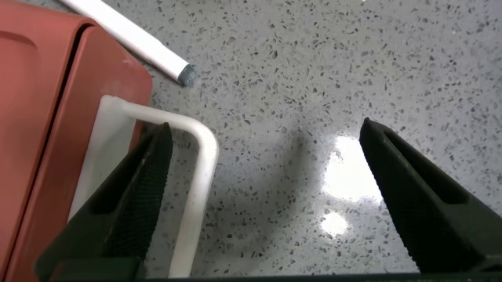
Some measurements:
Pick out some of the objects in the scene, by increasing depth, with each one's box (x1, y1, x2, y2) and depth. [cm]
red plastic box: [0, 1, 152, 282], 9.2 cm
white marker: [60, 0, 195, 87], 15.7 cm

